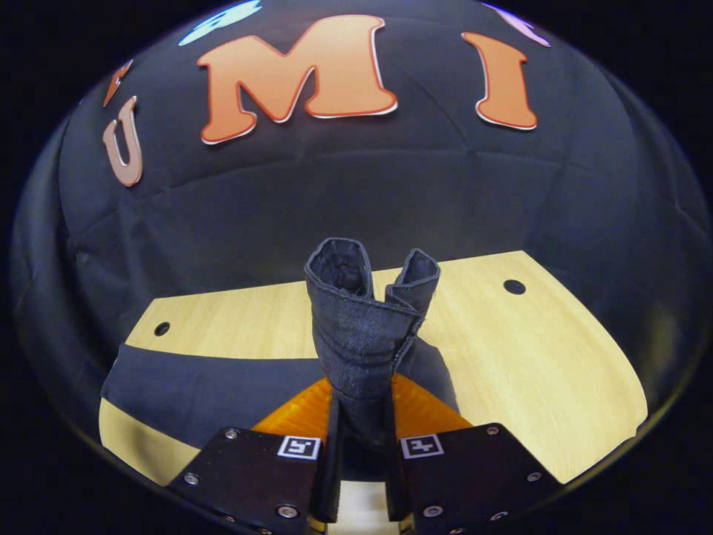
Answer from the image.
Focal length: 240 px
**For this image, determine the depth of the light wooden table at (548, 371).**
Around 10.2 in.

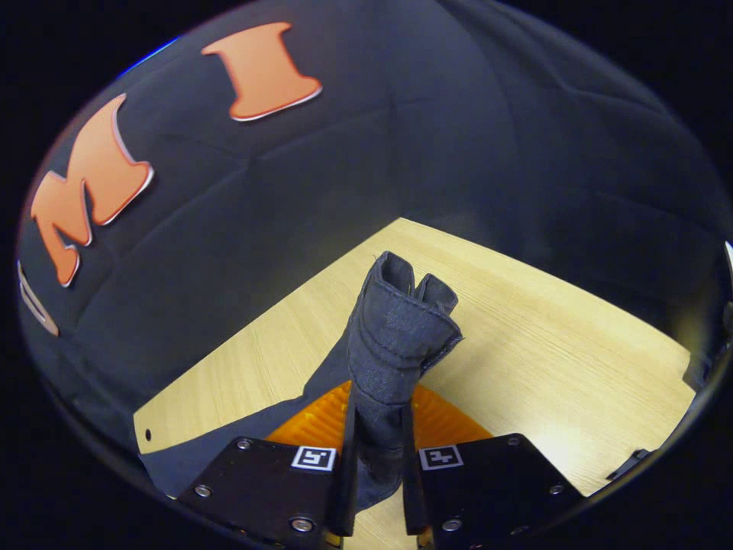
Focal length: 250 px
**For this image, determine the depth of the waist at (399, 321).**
Around 3.7 in.

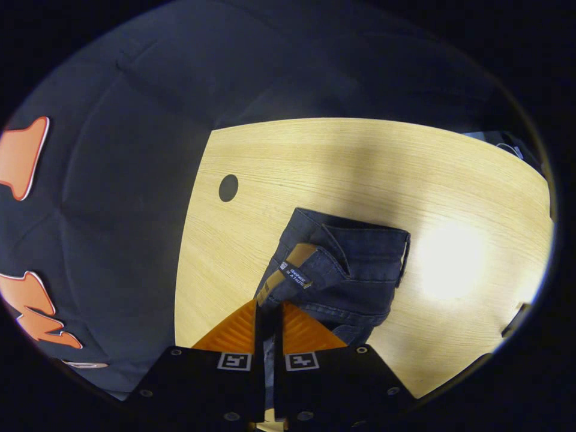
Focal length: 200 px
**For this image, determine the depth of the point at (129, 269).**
Around 12.9 in.

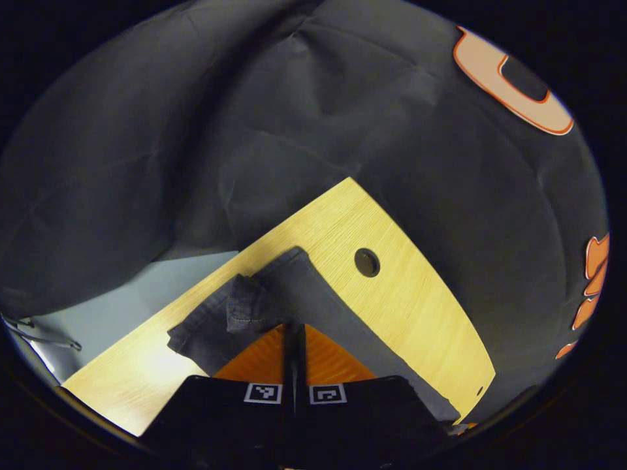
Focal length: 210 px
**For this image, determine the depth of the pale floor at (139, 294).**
Around 27.9 in.

